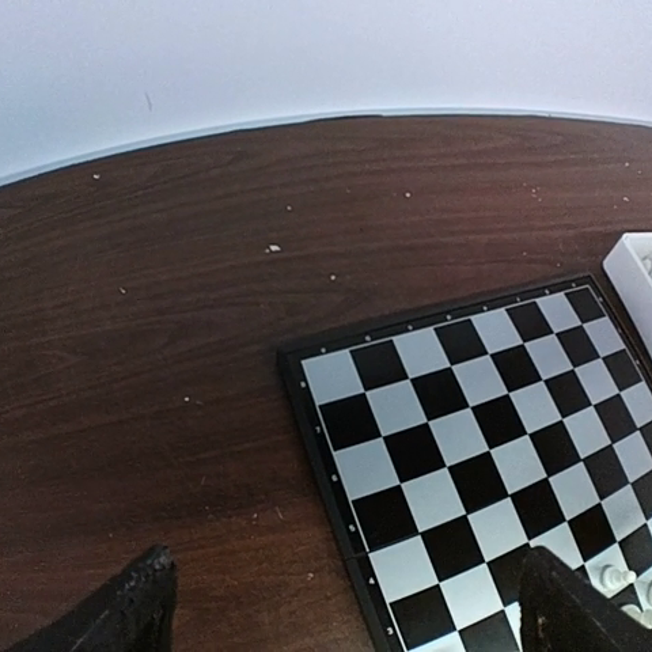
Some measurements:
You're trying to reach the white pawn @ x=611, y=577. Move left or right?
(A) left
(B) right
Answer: (B)
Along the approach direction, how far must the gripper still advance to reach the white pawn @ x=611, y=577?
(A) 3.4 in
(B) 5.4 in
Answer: (A)
